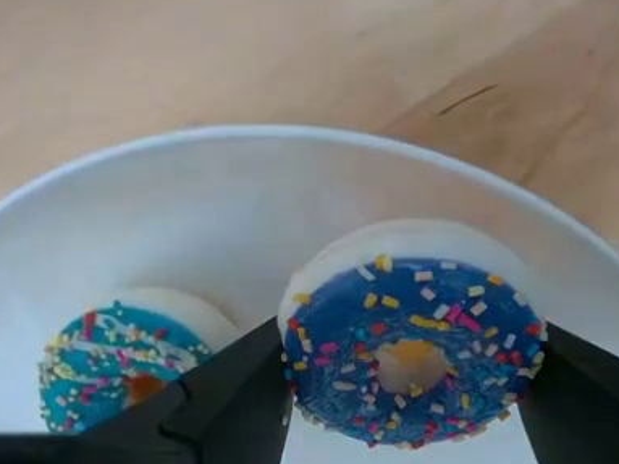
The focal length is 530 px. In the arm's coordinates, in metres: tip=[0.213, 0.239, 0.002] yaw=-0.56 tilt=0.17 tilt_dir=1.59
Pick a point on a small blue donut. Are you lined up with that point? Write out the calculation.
Small blue donut: pixel (429, 299)
Where the gripper would land: (407, 340)
Offset right in the image ≈ 0.004 m
Offset up in the image ≈ 0.017 m
Image right, in the arm's axes = (cos(yaw), sin(yaw)) = (cos(-0.56), sin(-0.56)) = (0.847, -0.531)
Image up, in the arm's axes = (-sin(yaw), cos(yaw)) = (0.531, 0.847)
Move = offset right × image right + offset up × image up = 0.004 × (0.847, -0.531) + 0.017 × (0.531, 0.847) = (0.012, 0.012) m
New position = tip + move = (0.213, 0.239) + (0.012, 0.012) = (0.225, 0.251) m
Distance to move = √(0.012² + 0.012²) = 0.017 m
Lined up (within 0.02 m)? 0.017 < 0.02, so yes
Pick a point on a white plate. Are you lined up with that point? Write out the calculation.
White plate: pixel (196, 210)
Where the gripper would land: (407, 340)
Offset right in the image ≈ -0.038 m
Offset up in the image ≈ 0.028 m
Image right, in the arm's axes = (cos(yaw), sin(yaw)) = (cos(-0.56), sin(-0.56)) = (0.847, -0.531)
Image up, in the arm's axes = (-sin(yaw), cos(yaw)) = (0.531, 0.847)
Move = offset right × image right + offset up × image up = -0.038 × (0.847, -0.531) + 0.028 × (0.531, 0.847) = (-0.017, 0.044) m
New position = tip + move = (0.213, 0.239) + (-0.017, 0.044) = (0.196, 0.283) m
Distance to move = √((-0.017)² + 0.044²) = 0.047 m
Lined up (within 0.02 m)? 0.047 ≥ 0.02, so no
